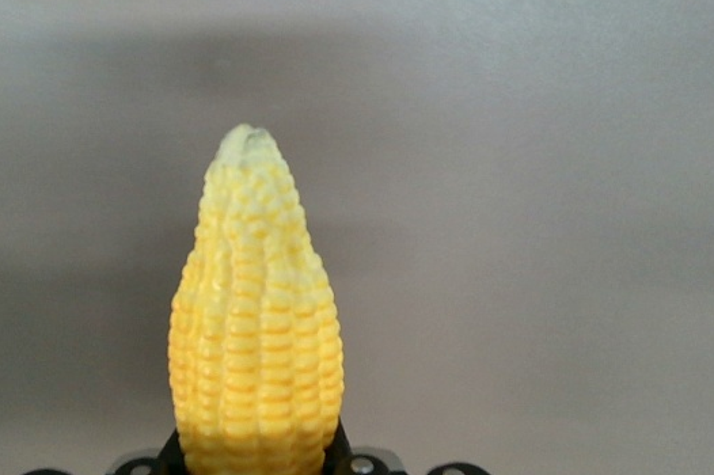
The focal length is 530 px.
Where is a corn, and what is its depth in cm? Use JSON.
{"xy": [255, 341], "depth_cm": 11.0}
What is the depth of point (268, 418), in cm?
11.0
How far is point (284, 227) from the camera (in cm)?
11.6
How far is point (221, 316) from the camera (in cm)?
11.1
